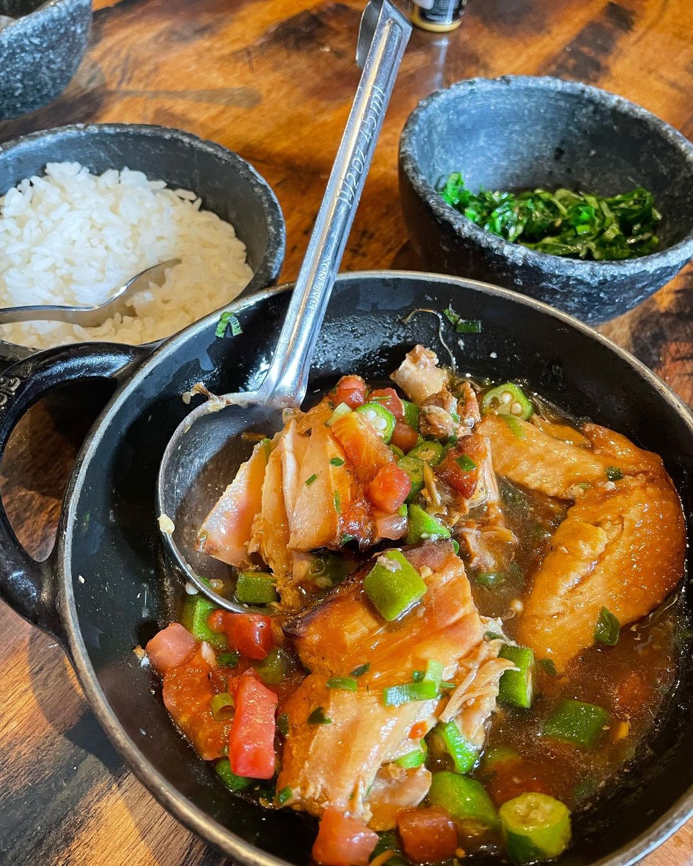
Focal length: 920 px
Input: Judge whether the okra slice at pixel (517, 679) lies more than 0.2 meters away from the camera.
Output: Yes.
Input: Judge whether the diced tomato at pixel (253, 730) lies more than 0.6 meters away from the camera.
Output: No.
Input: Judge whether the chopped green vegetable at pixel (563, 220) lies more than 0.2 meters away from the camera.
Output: Yes.
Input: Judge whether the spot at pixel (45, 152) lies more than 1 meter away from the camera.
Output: No.
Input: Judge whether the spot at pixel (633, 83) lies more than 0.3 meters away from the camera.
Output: Yes.
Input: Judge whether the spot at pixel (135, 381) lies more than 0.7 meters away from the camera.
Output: No.
